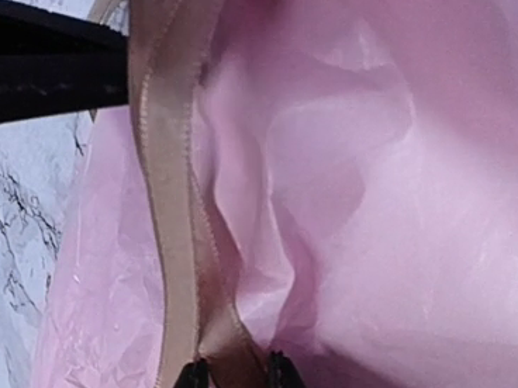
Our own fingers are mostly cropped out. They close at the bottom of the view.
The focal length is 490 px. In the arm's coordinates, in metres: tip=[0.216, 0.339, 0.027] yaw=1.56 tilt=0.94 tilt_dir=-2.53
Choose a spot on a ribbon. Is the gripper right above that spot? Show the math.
Ribbon: pixel (166, 85)
Spot straight below the gripper: (237, 382)
Offset right in the image ≈ 0.003 m
Offset up in the image ≈ 0.058 m
Image right, in the arm's axes = (cos(yaw), sin(yaw)) = (cos(1.56), sin(1.56)) = (0.011, 1.000)
Image up, in the arm's axes = (-sin(yaw), cos(yaw)) = (-1.000, 0.011)
Move = offset right · image right + offset up · image up = 0.003 · (0.011, 1.000) + 0.058 · (-1.000, 0.011) = (-0.058, 0.004) m
Goal = tip + move = (0.216, 0.339) + (-0.058, 0.004) = (0.158, 0.343) m
Distance to move = √((-0.058)² + 0.004²) = 0.058 m
Lined up (within 0.02 m)? 0.058 ≥ 0.02, so no
